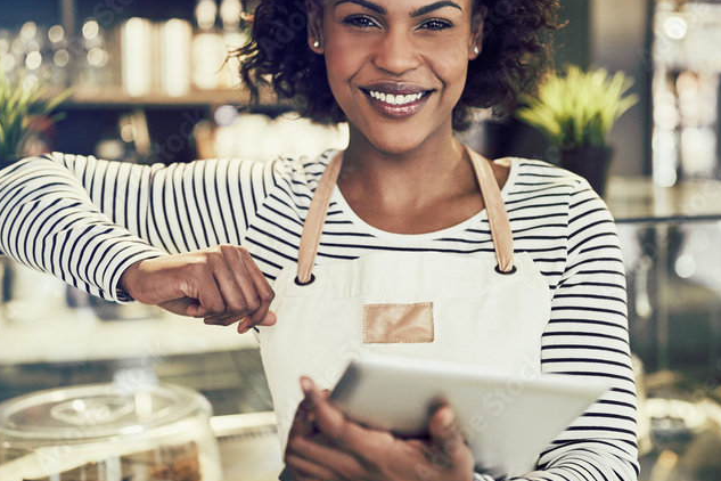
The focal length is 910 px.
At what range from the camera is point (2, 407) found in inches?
53.7

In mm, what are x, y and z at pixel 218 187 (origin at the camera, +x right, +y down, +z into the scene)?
(-187, -70, 1199)

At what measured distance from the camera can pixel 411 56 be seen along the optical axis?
104cm

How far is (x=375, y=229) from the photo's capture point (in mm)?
1131

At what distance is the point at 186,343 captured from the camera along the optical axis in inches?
63.5

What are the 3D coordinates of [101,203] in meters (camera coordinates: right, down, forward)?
(-0.34, -0.05, 1.21)

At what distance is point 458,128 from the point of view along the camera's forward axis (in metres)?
1.34

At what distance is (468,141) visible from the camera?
11.2 feet

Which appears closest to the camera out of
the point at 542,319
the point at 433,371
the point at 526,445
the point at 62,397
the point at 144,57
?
the point at 433,371

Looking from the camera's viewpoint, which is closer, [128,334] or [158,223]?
[158,223]

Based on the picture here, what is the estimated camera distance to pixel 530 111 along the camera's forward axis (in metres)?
1.71

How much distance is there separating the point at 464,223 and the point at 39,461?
2.14ft

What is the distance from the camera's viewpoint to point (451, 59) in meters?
1.07

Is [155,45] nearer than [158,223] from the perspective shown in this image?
No

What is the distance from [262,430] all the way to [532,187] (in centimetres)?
76

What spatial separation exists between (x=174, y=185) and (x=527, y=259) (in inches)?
18.6

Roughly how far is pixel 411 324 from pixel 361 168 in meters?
0.24

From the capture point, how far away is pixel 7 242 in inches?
44.8

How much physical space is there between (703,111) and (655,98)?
29 cm

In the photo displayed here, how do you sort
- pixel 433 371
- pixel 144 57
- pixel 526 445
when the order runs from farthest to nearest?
pixel 144 57
pixel 526 445
pixel 433 371

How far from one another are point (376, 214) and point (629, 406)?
39 cm

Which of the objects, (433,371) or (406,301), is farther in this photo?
(406,301)

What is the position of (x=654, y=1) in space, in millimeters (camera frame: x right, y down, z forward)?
(1049, -851, 3179)
